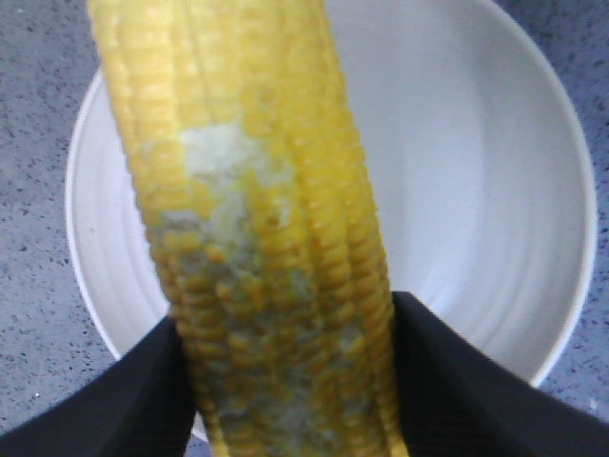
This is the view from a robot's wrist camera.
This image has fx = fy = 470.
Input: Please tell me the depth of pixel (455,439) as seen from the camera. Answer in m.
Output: Pixel (455,439) sits about 0.076 m away.
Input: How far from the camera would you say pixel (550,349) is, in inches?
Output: Close to 6.1 in.
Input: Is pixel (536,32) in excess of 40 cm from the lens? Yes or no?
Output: No.
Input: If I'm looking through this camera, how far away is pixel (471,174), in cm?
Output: Close to 16.7 cm.
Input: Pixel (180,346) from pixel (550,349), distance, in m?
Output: roughly 0.122 m
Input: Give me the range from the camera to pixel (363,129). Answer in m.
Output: Estimated at 0.178 m.
